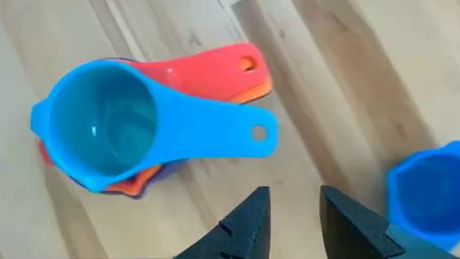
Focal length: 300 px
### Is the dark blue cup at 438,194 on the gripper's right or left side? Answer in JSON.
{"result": "right"}

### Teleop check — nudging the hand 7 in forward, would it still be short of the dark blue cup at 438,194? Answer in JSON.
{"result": false}

